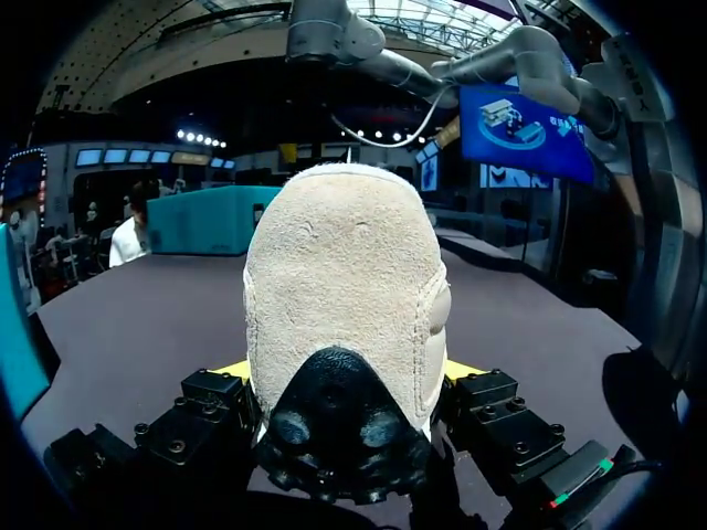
Prompt: depth of the surface at (x=218, y=245)
In centimetres, please.
Response: 42.2 cm.

Prompt: distance from camera to the surface at (x=253, y=260)? In centimetres, please.
Response: 8.3 cm.

Prompt: Could you check if the surface at (x=498, y=271) is closer to the camera than 20 cm? True or false?
Response: False.

Prompt: Which object, the surface at (x=510, y=367) or the surface at (x=262, y=192), has more distance to the camera?
Response: The surface at (x=262, y=192).

Prompt: If I drew a straight line from the surface at (x=262, y=192) to the surface at (x=510, y=367), how long would it be? In centimetres, please.
Response: 56.4 cm.

Prompt: Is the camera more than 18 cm away from the surface at (x=412, y=242)? True or false?
Response: False.

Prompt: Estimate the camera's range to the surface at (x=334, y=235). In centimetres, please.
Response: 7.9 cm.

